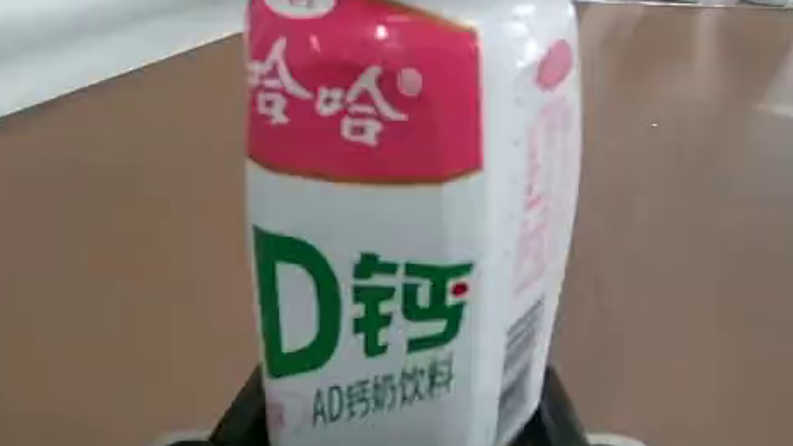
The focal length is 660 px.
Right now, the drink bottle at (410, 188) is 3.6 in from the gripper tips.
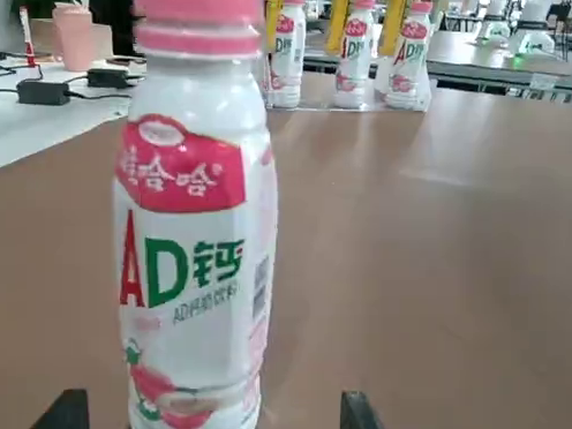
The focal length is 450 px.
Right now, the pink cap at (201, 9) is 4.8 in from the gripper tips.
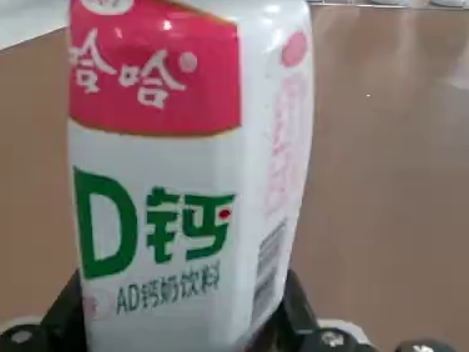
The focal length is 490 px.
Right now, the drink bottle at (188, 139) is 3.4 in from the gripper tips.
